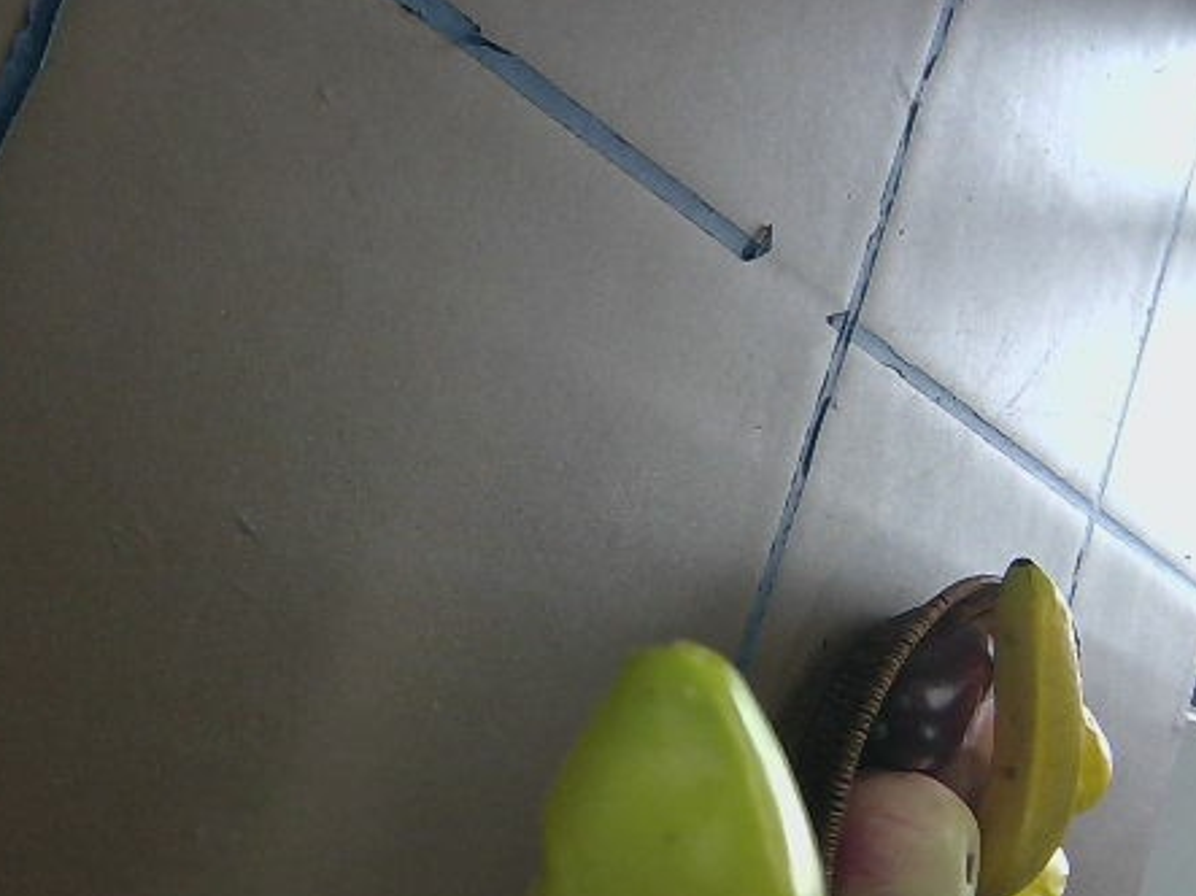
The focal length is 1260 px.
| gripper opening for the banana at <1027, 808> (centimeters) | 4.4 |
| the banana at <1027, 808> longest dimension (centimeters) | 15.6 |
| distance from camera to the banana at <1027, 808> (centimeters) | 61.3 |
